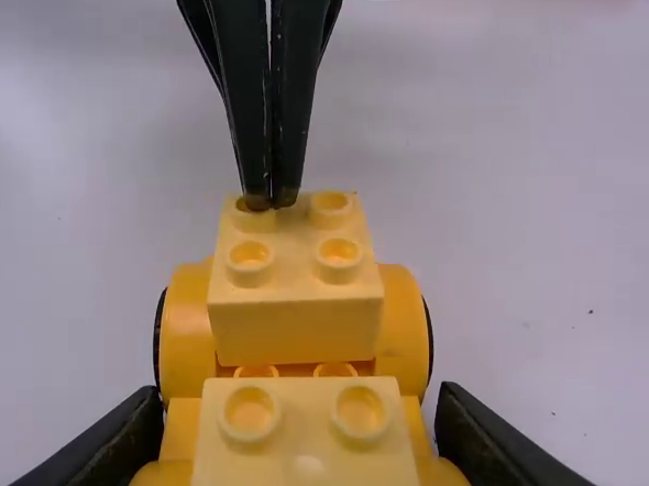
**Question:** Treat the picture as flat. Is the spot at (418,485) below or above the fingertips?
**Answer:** below

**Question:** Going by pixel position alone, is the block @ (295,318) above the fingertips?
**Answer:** yes

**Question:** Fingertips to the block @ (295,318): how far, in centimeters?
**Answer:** 2.8 centimeters

